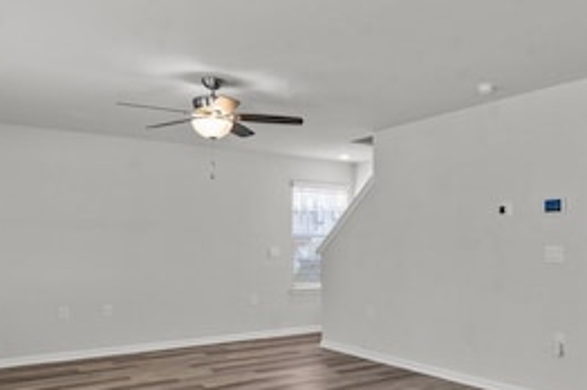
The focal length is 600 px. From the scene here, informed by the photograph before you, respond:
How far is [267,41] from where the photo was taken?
4.01 meters

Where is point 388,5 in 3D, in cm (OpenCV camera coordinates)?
(54, -101, 328)

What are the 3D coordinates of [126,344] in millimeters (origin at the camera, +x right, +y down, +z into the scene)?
(-1869, 1796, 7642)

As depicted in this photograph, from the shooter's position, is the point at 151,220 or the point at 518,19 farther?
the point at 151,220

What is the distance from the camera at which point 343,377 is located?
5667 mm

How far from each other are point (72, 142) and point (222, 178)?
1725 mm

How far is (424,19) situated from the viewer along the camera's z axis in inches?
135

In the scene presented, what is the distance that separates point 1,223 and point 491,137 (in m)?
5.19

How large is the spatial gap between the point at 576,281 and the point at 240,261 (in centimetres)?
497

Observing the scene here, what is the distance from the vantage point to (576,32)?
339cm

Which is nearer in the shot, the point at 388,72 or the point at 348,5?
the point at 348,5

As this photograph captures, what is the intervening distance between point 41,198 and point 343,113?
3560mm

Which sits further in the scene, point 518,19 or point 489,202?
point 489,202

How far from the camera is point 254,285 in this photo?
8398mm

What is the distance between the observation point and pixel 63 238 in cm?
745

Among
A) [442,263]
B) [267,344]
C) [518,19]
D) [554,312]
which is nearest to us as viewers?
[518,19]

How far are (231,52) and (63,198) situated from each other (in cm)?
392

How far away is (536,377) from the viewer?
4.45 meters

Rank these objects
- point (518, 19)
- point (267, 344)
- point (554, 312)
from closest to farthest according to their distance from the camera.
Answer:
point (518, 19)
point (554, 312)
point (267, 344)

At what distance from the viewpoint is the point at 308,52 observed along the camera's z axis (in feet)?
13.7

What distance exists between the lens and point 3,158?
722 centimetres

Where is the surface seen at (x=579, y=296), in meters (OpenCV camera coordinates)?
(2.17, 0.77, 4.18)

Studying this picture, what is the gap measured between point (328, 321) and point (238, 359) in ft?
4.01
